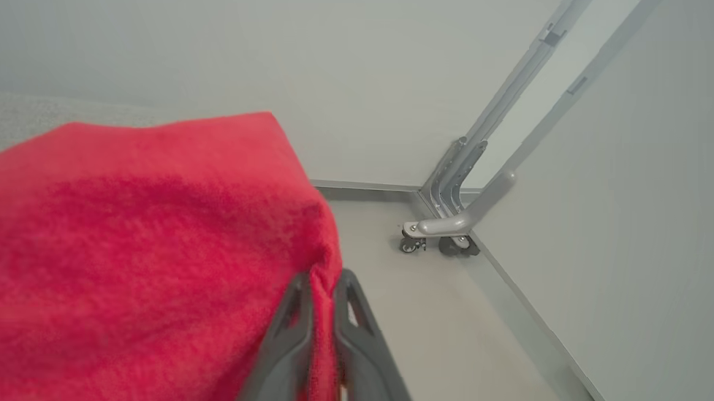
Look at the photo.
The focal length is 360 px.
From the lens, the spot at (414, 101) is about 767 millimetres away.
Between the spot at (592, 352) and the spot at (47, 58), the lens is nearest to the spot at (47, 58).
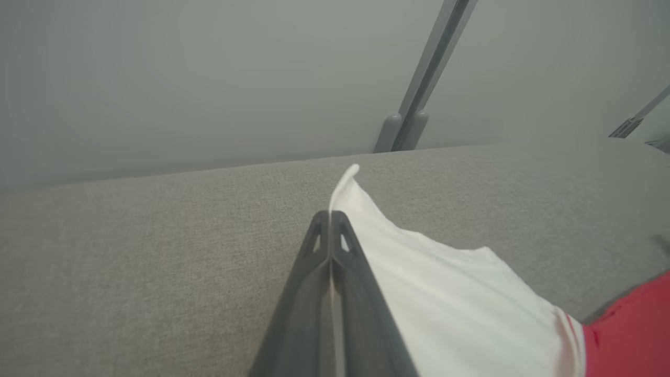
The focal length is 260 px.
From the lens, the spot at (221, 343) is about 118 millimetres away.
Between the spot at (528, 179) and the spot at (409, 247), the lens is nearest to the spot at (409, 247).
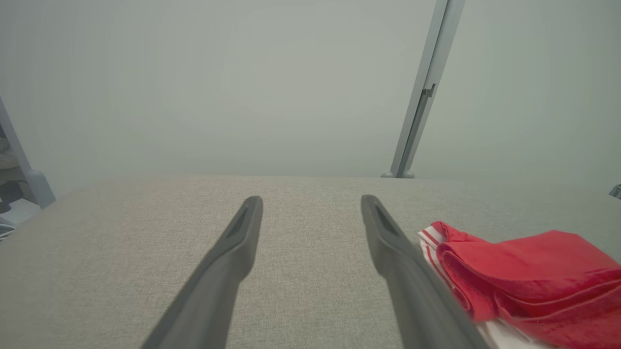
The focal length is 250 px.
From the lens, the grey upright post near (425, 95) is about 679 millimetres away.
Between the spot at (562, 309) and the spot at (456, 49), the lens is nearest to the spot at (562, 309).
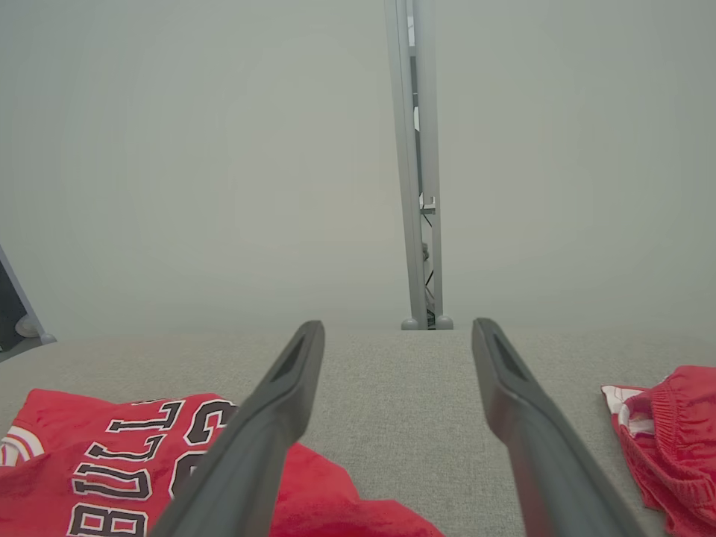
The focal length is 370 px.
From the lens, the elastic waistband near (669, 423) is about 239 millimetres away.
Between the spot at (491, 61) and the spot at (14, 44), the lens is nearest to the spot at (491, 61).
